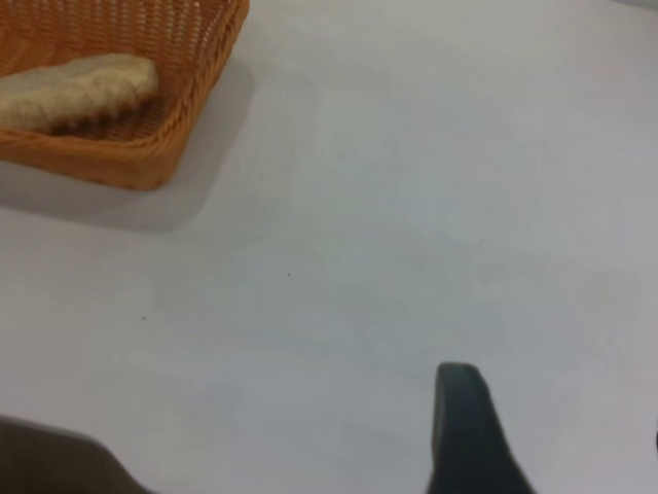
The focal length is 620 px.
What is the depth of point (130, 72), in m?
0.499
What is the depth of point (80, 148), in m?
0.404
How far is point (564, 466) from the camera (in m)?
0.425
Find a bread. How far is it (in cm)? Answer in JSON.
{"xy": [76, 91], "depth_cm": 48.0}
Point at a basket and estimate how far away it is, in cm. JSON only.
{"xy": [114, 161], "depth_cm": 41.1}
